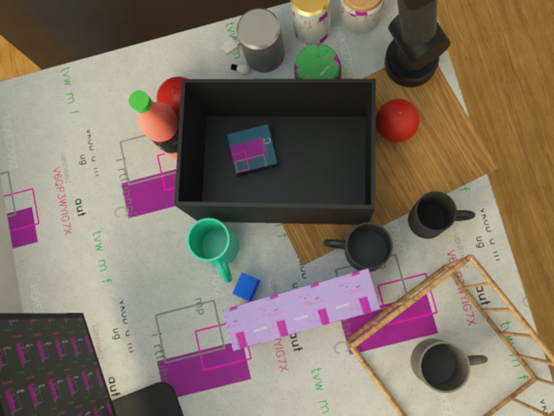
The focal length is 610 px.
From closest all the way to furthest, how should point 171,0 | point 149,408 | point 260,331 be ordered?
point 260,331 → point 149,408 → point 171,0

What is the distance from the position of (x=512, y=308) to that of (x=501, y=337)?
19.5 centimetres

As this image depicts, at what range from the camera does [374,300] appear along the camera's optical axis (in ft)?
2.90

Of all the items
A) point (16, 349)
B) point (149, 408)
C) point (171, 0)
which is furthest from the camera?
point (171, 0)

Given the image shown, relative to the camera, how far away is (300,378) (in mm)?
1030

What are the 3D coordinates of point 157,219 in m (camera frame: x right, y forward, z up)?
(-0.214, 1.098, -0.020)

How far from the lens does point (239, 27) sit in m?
1.03

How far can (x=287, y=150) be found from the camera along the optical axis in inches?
43.10

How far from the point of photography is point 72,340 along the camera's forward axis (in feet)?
3.03

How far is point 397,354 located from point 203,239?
38.5cm

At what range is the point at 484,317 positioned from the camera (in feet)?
3.32

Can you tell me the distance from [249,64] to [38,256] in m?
0.52

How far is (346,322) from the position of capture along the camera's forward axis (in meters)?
1.04

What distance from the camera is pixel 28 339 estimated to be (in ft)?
2.61

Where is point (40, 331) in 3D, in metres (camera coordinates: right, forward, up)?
(-0.322, 0.835, -0.168)

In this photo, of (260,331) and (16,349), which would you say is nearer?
(16,349)

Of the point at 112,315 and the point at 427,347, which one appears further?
the point at 112,315

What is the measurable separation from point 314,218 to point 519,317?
1.130 feet

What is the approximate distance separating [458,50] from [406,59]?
1.16m

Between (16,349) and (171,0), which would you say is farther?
(171,0)

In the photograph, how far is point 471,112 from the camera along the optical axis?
2044 millimetres

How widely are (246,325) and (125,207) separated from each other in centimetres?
35.7

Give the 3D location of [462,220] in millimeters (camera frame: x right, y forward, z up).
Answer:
(309, 1021, -20)
